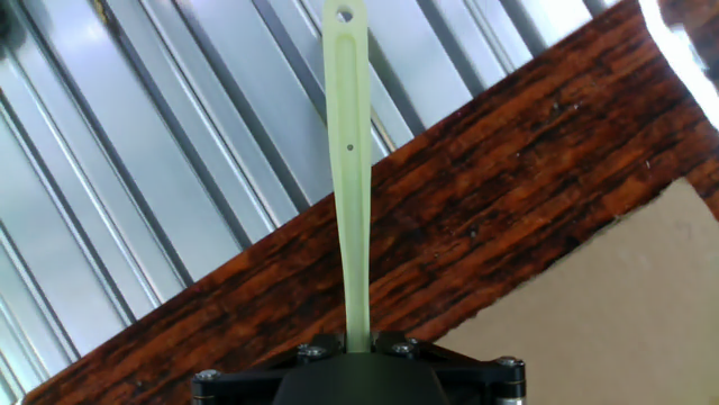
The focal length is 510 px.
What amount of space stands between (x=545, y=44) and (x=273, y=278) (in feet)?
0.624

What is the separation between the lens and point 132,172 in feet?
0.905

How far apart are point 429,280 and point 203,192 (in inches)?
5.14

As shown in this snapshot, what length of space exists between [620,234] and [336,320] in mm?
156

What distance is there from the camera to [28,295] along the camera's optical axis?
278 millimetres

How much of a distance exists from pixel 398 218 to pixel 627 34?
0.504ft

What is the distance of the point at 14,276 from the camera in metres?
0.278

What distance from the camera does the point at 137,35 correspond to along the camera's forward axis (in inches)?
10.83

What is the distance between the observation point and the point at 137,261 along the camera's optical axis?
0.276 meters

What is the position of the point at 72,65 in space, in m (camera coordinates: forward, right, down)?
(0.276, -0.158, -0.078)

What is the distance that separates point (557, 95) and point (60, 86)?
0.267 metres

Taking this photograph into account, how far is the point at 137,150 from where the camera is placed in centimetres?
27.6

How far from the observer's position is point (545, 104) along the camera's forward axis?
26.8 cm

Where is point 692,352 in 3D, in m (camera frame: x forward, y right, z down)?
(0.265, 0.172, 0.074)

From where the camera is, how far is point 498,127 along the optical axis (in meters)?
0.269

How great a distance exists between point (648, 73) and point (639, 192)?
0.205 feet

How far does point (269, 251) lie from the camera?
0.274m

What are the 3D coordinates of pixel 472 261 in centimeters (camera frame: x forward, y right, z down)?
(27.0, 5.8, 2.8)
